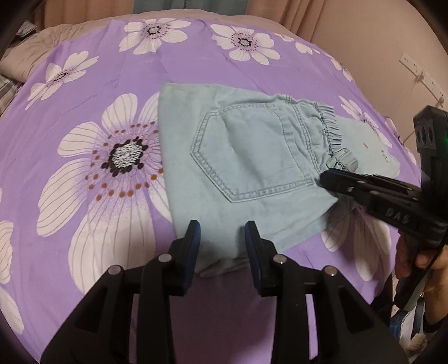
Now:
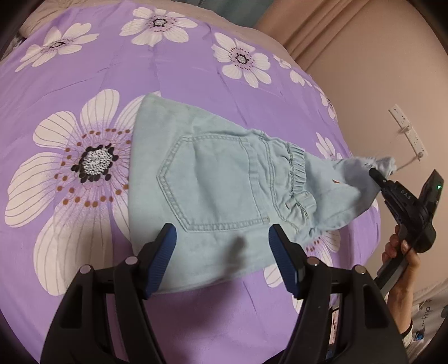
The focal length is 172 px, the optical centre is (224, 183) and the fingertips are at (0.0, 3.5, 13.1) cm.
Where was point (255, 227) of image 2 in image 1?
[302, 188]
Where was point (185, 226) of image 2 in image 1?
[230, 197]
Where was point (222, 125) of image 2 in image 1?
[246, 95]
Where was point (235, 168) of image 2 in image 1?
[269, 131]
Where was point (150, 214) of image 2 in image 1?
[191, 192]
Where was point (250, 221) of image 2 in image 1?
[296, 182]
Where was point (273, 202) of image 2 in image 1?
[314, 164]
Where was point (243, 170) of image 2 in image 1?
[277, 133]
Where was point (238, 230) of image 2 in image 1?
[285, 193]
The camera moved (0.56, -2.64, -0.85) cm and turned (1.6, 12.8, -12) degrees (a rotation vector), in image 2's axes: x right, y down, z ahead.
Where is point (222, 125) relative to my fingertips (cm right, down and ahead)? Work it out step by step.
In image 1: (246, 95)
Lens distortion: too large to triangulate
Estimated depth: about 19.9 cm
Right of the camera: about -0.2 cm
Down from the camera: about -7.0 cm
From the fingertips = (right, down, depth) - fingertips = (-0.2, -7.0, 19.9) - (0.0, 3.5, 13.1) = (-0.2, -10.5, 6.8) cm
Between the fingers? no
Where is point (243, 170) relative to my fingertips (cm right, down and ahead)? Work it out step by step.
In image 1: (277, 133)
Lens distortion: too large to triangulate
Estimated depth: about 18.5 cm
Right of the camera = (x - centre x) * depth / focal length = (243 - 224) * 18.5 / 172 = 2.0 cm
Down from the camera = (y - centre y) * depth / focal length = (170 - 183) * 18.5 / 172 = -1.4 cm
From the fingertips = (right, down, depth) - fingertips = (2.0, -1.4, 18.5) - (0.0, 3.5, 13.1) = (2.0, -4.9, 5.4) cm
Between the fingers? no
